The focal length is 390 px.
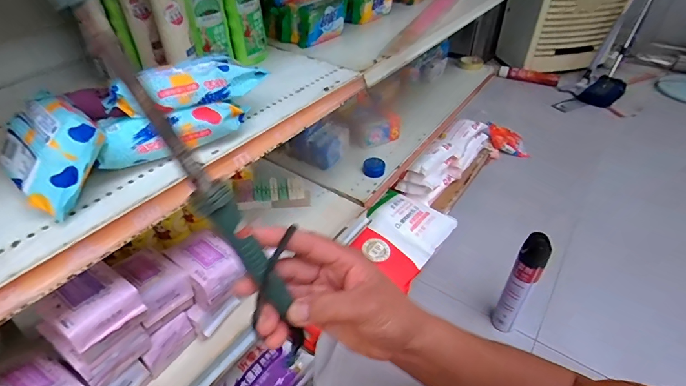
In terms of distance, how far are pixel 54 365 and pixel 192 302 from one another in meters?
0.169

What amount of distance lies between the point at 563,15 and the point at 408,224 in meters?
1.642

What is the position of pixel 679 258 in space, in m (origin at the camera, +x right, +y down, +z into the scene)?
(1.391, 0.271, 1.590)

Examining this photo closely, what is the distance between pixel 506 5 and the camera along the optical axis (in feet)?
5.368

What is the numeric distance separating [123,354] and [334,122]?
67.3 centimetres

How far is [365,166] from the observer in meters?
0.913

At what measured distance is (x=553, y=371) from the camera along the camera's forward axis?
0.374 m

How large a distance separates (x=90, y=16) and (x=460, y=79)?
4.273 ft

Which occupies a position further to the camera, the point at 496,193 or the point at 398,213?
the point at 496,193

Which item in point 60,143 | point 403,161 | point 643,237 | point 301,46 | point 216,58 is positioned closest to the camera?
point 60,143

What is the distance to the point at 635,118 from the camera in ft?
6.677

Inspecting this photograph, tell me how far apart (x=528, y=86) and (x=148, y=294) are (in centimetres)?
223.8

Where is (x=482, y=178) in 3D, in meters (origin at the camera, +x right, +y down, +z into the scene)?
(0.589, -0.061, 1.628)

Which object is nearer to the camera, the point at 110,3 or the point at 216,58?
the point at 216,58

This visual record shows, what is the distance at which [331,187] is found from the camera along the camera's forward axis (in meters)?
0.898

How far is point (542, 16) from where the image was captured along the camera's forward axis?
1.918 meters

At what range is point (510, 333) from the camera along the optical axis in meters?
1.070

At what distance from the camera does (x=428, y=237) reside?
1157 mm

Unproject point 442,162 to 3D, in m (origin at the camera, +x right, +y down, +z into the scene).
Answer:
(0.342, -0.106, 1.329)

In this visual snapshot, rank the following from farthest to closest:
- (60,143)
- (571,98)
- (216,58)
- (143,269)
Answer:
(571,98), (143,269), (216,58), (60,143)

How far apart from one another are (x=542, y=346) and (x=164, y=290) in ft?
3.325

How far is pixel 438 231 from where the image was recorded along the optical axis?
3.857 ft

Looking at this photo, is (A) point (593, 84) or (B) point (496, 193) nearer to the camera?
(B) point (496, 193)
